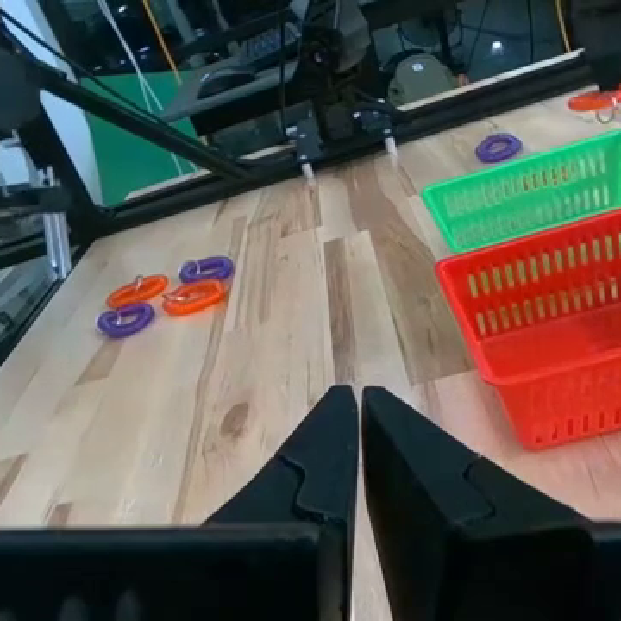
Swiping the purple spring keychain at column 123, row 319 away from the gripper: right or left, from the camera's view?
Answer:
left
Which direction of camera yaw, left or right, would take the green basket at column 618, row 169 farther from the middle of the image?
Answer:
left
